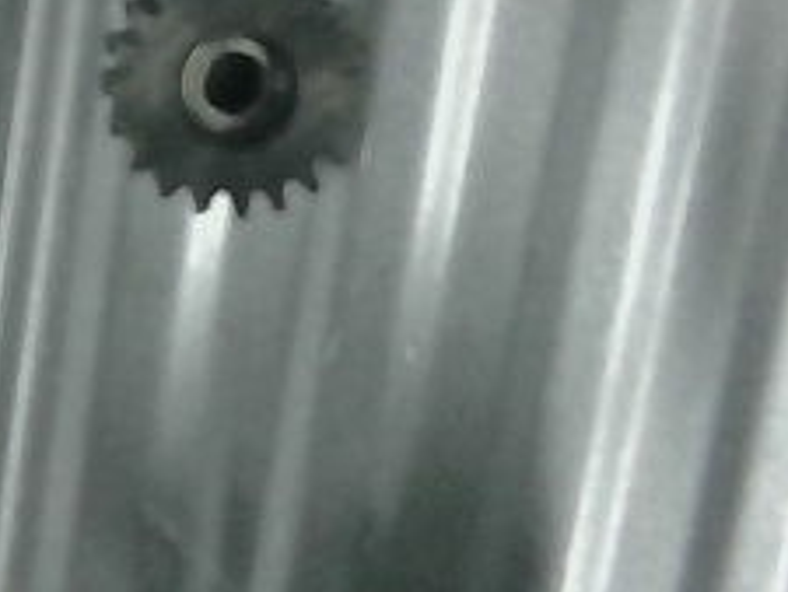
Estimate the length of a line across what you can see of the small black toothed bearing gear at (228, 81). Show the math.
Real span ~ 2.2 cm
Opposite edges: (127, 138), (344, 17)
Span in pixels = sqrt((344 - 127)**2 + (138 - 17)**2) = 248 px
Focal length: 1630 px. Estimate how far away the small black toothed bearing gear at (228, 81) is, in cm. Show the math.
Depth = focal length * real span / span in pixels = 1630 * 2.2 / 248 = 14.5 cm
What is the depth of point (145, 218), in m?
0.153
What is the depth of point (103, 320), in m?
0.155
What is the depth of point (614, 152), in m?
0.155
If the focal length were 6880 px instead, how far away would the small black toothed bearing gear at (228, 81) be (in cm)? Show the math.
Depth = focal length * real span / span in pixels = 6880 * 2.2 / 248 = 61.0 cm
